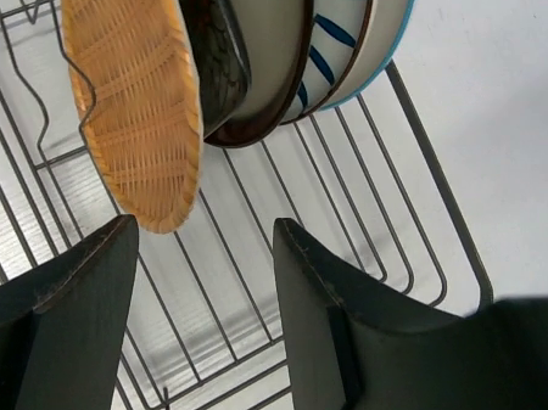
**Question:** Checking alignment with the orange ribbed round plate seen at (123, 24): does the arm go left or right? Reply in plain English.
**Answer:** Going by the photo, left.

**Question:** What's the horizontal offset of the dish rack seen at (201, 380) from the tool tip in this view? (Unit: centimetres) Reply in plain English.
**Answer:** Roughly 1 centimeter left for the dish rack.

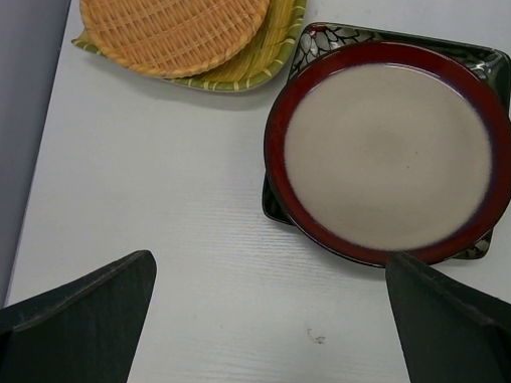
**Question:** Checking alignment with the orange woven plate seen at (164, 21): does the arm go left or right? Reply in plain English.
**Answer:** Going by the photo, left.

**Question:** What's the horizontal offset of the red-rimmed plate seen at (421, 84) from the tool tip in this view? (Unit: centimetres) Reply in plain English.
**Answer:** Roughly 12 centimeters right for the red-rimmed plate seen at (421, 84).

